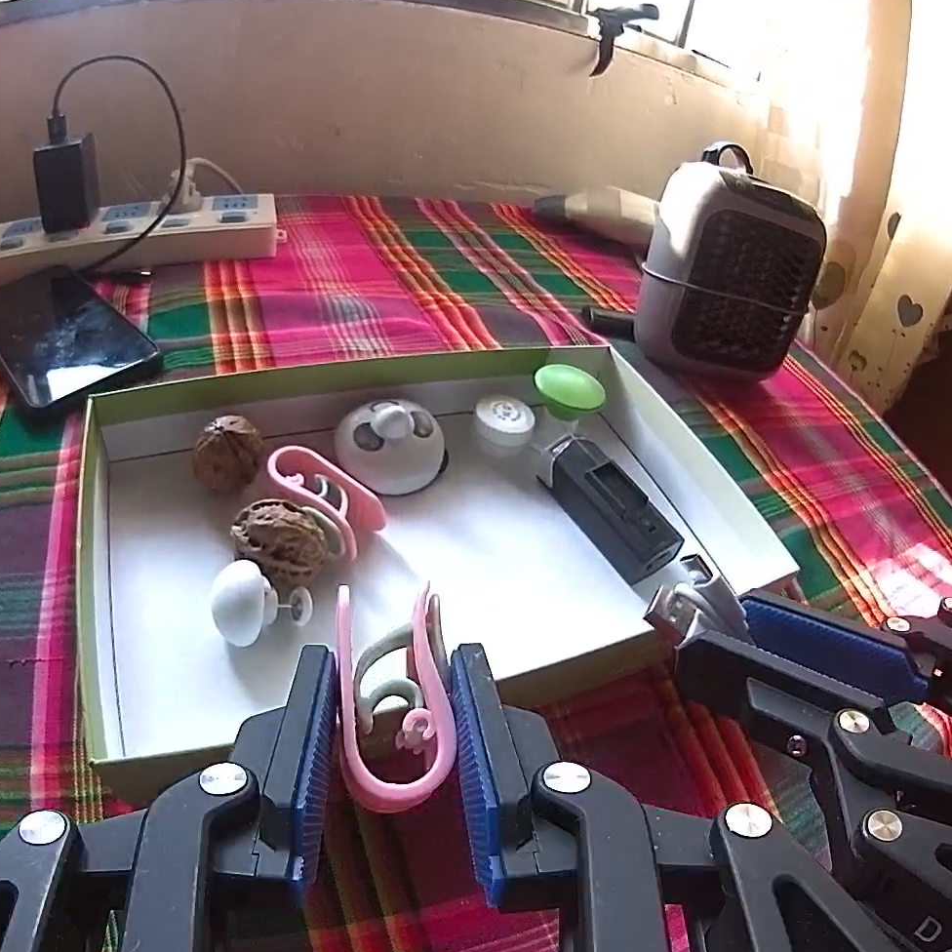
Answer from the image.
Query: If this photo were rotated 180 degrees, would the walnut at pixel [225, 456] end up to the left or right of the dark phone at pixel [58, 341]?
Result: left
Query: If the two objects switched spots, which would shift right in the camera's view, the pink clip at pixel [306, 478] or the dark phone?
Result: the dark phone
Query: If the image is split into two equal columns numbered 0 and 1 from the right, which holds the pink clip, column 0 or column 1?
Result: column 1
